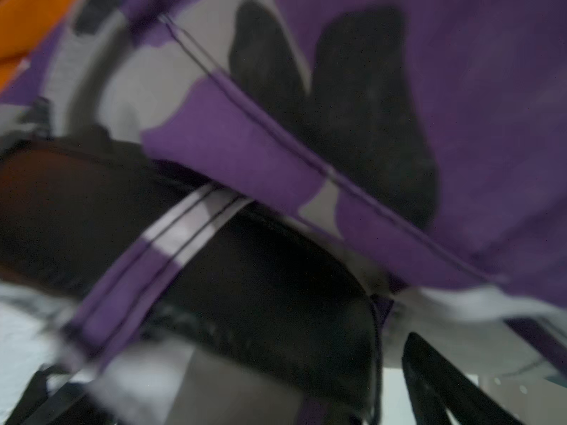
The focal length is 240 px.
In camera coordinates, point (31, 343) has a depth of 16.5 cm.
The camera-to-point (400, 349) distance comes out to 11.0 cm.
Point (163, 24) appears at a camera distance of 6.3 cm.
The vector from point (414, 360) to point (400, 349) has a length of 2.5 cm.
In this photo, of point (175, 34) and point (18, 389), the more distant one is point (18, 389).
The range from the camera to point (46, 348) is 16.8 cm.
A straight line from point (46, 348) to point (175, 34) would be 21.8 cm long.
